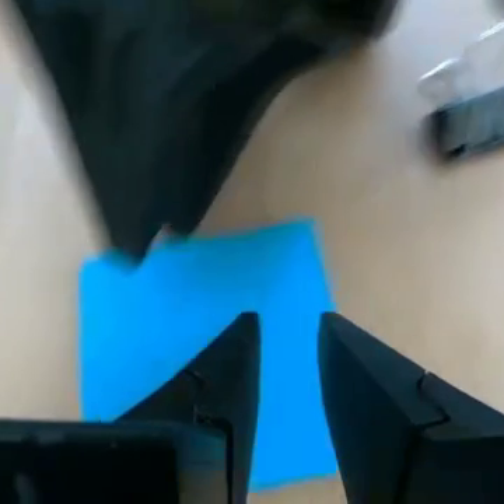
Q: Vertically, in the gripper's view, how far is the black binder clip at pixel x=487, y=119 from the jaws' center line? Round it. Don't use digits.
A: Five centimetres up.
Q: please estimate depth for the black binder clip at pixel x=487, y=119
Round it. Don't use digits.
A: Seventeen centimetres.
